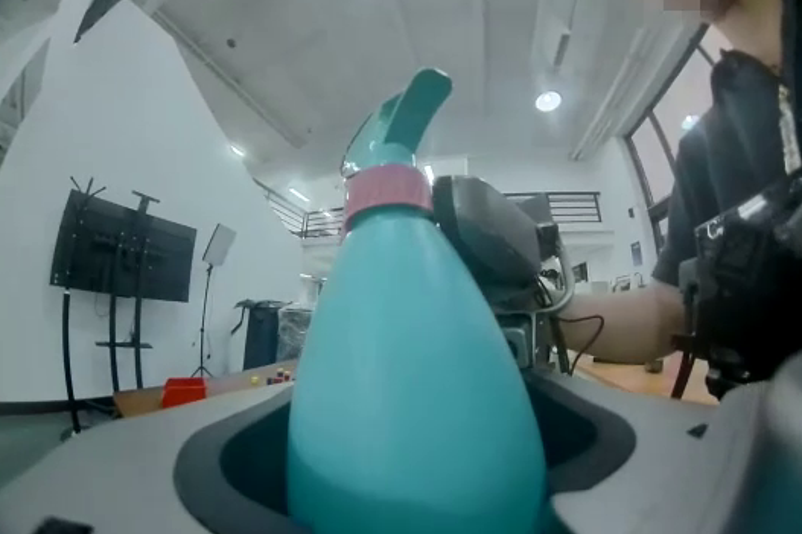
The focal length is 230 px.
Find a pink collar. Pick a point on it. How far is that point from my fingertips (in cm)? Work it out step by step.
Where the fingertips would meet: at (428, 373), depth ≈ 11.0 cm
Pink collar: at (388, 193), depth ≈ 7.3 cm
Forward = object depth − fingertip depth = 7.3 − 11.0 = -3.7 cm
Right of the fingertips ≈ -1.6 cm
Down from the fingertips ≈ -7.8 cm
Distance = √(forward² + right² + down²) = √((-3.7)² + (-1.6)² + (-7.8)²) = 8.8 cm
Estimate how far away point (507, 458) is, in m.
0.041
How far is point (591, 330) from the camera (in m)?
0.220
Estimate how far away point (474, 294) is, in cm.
6.0
